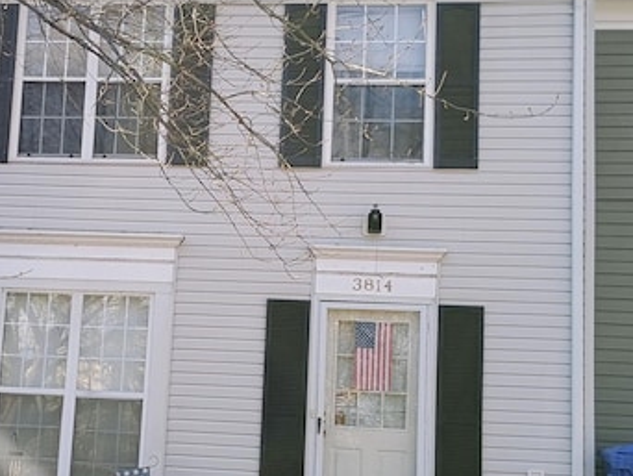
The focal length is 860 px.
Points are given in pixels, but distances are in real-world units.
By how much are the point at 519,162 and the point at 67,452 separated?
4.78m

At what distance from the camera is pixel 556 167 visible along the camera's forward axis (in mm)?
7872

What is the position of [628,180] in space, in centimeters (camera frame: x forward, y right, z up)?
(855, 292, 52)

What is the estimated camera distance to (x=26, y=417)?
7.47 m

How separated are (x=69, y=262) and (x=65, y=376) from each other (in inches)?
41.5

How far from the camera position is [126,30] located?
26.9ft

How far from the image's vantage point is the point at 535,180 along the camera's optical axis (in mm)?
7858

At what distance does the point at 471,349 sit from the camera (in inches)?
295

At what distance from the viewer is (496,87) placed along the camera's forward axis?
8.04 metres

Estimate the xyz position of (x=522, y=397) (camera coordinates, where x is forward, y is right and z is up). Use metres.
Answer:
(7.48, 1.76, -1.37)

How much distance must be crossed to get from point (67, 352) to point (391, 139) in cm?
353

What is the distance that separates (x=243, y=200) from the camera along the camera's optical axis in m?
7.77

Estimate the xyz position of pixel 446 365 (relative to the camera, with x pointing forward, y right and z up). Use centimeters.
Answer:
(747, 111, -110)

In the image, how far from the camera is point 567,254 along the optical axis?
304 inches

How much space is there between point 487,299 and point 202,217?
263cm

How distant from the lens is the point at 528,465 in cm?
735

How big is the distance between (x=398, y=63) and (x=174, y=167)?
2.25 metres

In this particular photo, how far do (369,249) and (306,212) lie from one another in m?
0.66
